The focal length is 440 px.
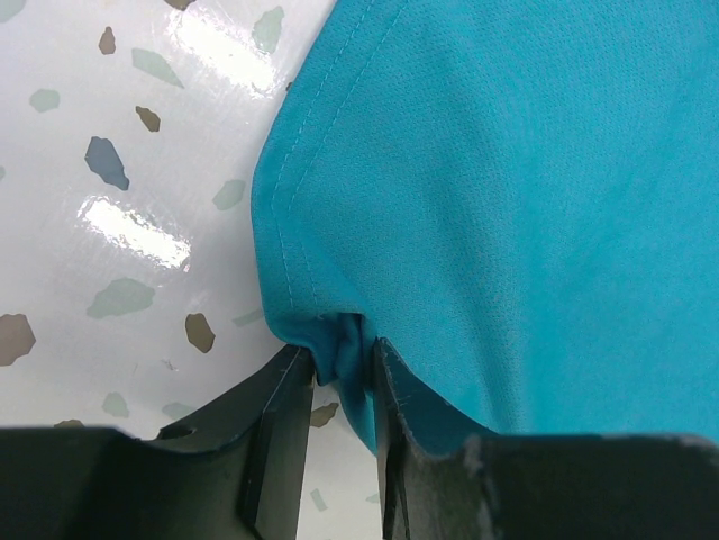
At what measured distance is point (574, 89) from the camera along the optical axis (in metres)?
0.147

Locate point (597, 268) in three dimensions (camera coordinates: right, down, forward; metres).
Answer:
(0.088, -0.002, 0.166)

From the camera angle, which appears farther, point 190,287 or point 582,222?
point 582,222

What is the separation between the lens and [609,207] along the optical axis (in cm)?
16.0

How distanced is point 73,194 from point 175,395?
0.070m

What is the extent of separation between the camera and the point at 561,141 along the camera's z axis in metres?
0.151

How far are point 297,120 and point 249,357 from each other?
0.078m

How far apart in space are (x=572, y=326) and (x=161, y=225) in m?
0.151

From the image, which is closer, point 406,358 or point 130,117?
point 130,117

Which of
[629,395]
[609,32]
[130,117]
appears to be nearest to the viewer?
[130,117]

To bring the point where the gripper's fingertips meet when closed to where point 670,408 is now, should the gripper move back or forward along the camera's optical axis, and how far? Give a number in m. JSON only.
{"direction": "forward", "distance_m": 0.040}

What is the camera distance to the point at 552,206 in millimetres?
156

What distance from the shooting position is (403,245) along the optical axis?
148mm

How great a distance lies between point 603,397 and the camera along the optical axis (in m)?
0.180

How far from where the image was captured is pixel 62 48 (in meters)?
0.117

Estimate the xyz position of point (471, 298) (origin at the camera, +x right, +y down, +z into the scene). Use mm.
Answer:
(37, 9, 156)

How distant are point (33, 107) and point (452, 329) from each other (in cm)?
14.5

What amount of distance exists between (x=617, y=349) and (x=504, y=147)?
3.80 inches

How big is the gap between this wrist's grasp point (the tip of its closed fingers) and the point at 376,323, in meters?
0.014

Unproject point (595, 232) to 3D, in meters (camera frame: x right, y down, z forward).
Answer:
(0.085, -0.015, 0.162)

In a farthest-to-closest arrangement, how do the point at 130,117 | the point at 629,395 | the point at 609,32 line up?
the point at 629,395, the point at 609,32, the point at 130,117

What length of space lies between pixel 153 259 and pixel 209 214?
0.87 inches

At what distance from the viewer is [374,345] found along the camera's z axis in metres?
0.137

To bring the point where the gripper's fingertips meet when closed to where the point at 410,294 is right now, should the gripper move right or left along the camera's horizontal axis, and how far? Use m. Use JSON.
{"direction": "right", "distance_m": 0.023}

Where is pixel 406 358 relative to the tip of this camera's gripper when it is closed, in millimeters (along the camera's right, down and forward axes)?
(22, 6, 10)

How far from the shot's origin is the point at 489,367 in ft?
0.537
